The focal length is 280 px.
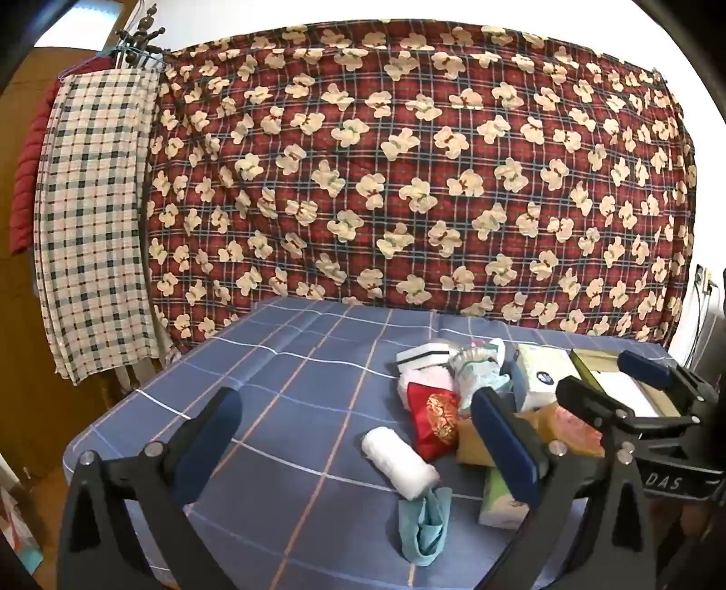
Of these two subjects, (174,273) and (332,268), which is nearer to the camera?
(332,268)

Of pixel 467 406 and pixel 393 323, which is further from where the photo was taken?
pixel 393 323

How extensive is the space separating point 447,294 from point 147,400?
0.587 m

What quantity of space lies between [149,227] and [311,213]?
550mm

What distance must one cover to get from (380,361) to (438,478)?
226mm

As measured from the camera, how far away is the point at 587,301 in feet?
1.710

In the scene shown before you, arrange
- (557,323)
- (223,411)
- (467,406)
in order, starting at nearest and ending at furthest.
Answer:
(223,411), (467,406), (557,323)

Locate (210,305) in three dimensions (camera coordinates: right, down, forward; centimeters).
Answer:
(-42.7, -1.6, 74.2)

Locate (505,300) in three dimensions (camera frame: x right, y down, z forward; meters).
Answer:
(0.343, -0.024, 0.568)

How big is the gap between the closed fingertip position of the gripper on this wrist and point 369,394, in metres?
0.217

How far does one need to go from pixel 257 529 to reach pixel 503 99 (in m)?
0.795

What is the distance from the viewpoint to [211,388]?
0.313m

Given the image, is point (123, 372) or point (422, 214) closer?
point (422, 214)

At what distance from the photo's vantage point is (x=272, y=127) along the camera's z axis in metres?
0.518

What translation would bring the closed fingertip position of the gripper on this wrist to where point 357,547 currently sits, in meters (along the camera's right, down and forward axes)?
(0.002, 0.140, 0.019)

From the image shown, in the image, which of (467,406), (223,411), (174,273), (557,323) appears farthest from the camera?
(174,273)

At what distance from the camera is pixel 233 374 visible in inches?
13.73

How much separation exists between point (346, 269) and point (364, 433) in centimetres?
41.0

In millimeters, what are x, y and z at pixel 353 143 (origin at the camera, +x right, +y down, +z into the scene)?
(-4, -346, 500)

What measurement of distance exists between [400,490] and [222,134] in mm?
787

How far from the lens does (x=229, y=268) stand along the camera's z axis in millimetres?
700

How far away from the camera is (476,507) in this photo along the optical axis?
0.584 ft

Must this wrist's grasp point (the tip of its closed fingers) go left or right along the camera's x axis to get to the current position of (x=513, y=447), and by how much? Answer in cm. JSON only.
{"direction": "right", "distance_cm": 5.1}

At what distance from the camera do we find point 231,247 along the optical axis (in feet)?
2.248

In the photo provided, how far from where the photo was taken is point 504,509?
15.0 cm

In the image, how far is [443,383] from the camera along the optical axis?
1.010ft

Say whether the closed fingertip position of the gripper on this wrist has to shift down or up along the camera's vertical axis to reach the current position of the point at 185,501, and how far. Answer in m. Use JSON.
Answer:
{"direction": "down", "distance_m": 0.021}
